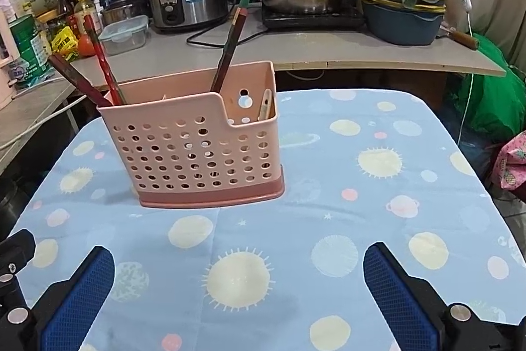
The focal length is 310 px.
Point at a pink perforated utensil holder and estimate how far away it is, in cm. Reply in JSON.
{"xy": [192, 146], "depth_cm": 31.4}
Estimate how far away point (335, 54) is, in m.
0.614
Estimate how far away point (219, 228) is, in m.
0.336
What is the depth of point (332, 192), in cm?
35.3
